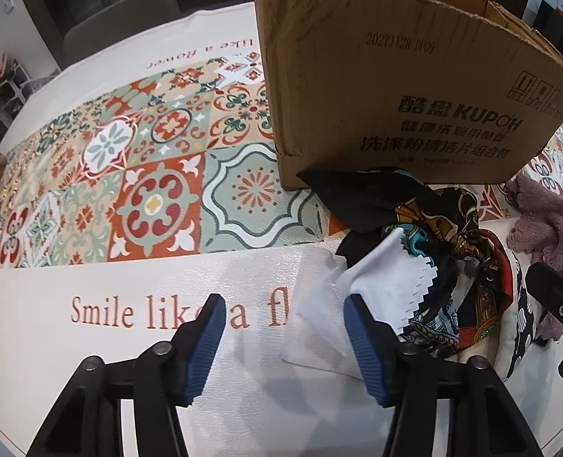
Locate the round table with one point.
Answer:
[29, 346]

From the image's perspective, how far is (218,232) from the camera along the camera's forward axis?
7.61 inches

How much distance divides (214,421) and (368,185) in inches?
7.39

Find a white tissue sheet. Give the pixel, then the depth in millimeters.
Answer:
(316, 317), 163 millimeters

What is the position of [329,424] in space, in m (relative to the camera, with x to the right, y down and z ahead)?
(0.031, 0.130, 0.132)

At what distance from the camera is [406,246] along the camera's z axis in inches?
5.27

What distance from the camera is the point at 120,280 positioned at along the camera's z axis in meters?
0.182

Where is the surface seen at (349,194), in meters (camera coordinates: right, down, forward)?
(0.043, -0.022, 0.161)

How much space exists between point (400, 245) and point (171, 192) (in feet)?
0.612

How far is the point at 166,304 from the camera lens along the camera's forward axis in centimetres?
17.3

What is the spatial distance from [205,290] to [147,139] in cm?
18.4

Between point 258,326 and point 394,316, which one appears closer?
point 394,316

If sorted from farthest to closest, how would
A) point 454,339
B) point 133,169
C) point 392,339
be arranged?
point 133,169, point 454,339, point 392,339

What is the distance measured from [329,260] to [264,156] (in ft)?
0.352

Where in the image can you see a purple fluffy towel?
(551, 221)

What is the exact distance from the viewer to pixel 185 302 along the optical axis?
0.173m

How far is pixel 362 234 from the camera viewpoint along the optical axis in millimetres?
162

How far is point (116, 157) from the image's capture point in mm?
241

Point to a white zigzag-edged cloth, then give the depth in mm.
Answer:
(387, 284), 129 mm

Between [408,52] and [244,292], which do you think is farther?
[244,292]

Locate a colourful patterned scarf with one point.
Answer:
(446,221)

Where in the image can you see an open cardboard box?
[392,88]

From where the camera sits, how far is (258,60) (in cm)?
29.3
